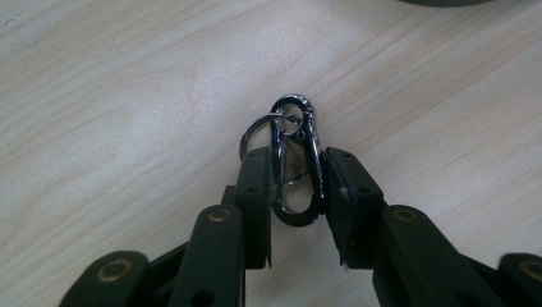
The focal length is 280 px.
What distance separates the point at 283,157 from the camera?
0.308 feet

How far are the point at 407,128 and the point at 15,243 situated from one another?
0.163 m

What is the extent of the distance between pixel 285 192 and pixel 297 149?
0.016 meters

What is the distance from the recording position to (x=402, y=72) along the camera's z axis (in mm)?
114

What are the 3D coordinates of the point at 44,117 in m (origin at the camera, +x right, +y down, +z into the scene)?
(-0.086, -0.014, 0.104)

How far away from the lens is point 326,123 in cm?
11.3

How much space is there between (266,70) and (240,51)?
12 mm

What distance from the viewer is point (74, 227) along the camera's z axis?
108 millimetres

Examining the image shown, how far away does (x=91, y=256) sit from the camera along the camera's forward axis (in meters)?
0.110

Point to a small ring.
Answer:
(255, 131)

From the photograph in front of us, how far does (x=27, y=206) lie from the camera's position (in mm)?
106

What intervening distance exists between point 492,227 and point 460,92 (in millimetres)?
62

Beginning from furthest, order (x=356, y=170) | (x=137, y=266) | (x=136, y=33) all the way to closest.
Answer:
(x=136, y=33) → (x=356, y=170) → (x=137, y=266)

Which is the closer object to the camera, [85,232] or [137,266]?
[137,266]

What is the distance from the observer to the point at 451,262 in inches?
2.17

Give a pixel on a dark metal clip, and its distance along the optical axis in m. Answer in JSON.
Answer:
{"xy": [294, 164], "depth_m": 0.097}

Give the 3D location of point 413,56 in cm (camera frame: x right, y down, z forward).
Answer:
(5.9, -4.0, 11.4)

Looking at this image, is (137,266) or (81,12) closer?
(137,266)

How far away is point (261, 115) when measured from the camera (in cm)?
11.1
